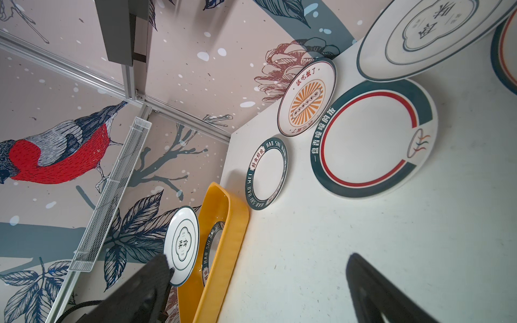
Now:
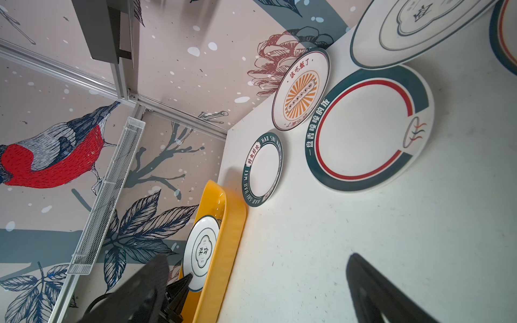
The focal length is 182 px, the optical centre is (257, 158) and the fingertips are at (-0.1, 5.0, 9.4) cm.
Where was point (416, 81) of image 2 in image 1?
[420, 94]
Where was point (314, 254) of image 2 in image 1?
[318, 258]
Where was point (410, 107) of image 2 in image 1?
[414, 119]
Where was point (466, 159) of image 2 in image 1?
[467, 171]
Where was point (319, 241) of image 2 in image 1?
[323, 246]
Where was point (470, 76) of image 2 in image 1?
[471, 93]
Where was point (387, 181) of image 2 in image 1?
[391, 189]
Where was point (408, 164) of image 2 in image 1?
[412, 173]
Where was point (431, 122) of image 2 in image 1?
[435, 134]
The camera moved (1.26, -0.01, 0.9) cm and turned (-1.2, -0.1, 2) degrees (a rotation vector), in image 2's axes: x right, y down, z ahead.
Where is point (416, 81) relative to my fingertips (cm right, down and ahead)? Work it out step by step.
Same point in image 1: (420, 94)
Lens distortion: small
With the camera's turn undone = (420, 94) rotated by (1.2, 0.1, -2) degrees = (419, 84)
Disparity in x = 419 − 416 = 3 px, too small to triangulate
Depth by eye ≈ 20.9 cm
Right of the camera ≈ 18.3 cm
Down from the camera ≈ -8.4 cm
Offset = (right, down, depth) − fingertips = (18.3, -8.4, 20.9) − (-0.1, 5.0, 9.4) = (18.4, -13.4, 11.5) cm
Would the fingertips close on that exact spot? no
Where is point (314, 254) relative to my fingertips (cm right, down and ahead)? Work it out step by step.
Same point in image 1: (318, 258)
Lens distortion: small
With the camera's turn undone = (318, 258) rotated by (1.2, 0.1, -2) degrees = (321, 251)
Disparity in x = 321 − 314 = 7 px, too small to triangulate
Depth by eye ≈ 27.9 cm
Right of the camera ≈ 8.8 cm
Down from the camera ≈ 13.8 cm
Offset = (right, down, depth) − fingertips = (8.8, 13.8, 27.9) − (-0.1, 5.0, 9.4) = (8.9, 8.8, 18.5) cm
Would the fingertips close on that exact spot? no
